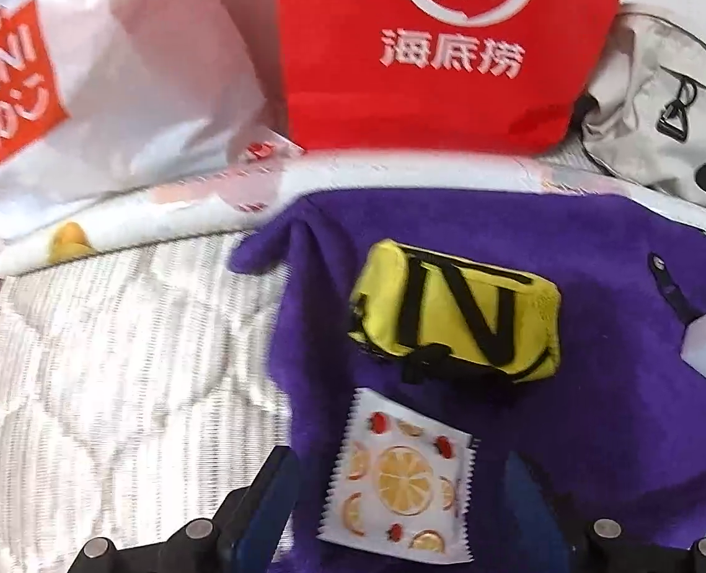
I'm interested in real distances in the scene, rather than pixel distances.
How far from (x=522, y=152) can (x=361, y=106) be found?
0.455 ft

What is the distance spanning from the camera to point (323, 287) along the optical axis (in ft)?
0.62

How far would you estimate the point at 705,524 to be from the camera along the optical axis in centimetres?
10.0

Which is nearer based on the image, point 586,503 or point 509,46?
point 586,503

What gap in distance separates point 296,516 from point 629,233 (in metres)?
0.27

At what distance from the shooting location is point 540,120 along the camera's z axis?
0.26 metres

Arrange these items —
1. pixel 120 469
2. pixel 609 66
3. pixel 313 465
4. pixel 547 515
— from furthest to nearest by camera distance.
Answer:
1. pixel 609 66
2. pixel 120 469
3. pixel 313 465
4. pixel 547 515

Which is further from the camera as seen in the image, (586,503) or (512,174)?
(512,174)

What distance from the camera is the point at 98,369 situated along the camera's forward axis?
190 millimetres

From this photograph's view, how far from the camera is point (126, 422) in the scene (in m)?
0.17

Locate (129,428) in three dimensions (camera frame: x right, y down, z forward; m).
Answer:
(-0.124, 0.069, 0.170)

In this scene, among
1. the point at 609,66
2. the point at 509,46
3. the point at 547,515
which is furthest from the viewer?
the point at 609,66

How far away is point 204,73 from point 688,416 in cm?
37.4

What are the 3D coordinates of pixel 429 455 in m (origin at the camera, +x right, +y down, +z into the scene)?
(0.031, 0.070, 0.144)

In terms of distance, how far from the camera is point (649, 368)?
182mm

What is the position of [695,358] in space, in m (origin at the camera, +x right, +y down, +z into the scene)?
(0.224, 0.036, 0.172)

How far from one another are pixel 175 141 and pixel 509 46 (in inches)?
8.81

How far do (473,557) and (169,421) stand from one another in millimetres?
161

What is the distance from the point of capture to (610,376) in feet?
0.58

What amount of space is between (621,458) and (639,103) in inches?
11.32

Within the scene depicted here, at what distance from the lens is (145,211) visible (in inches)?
8.50

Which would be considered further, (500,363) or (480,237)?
(480,237)

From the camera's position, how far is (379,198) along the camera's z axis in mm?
207
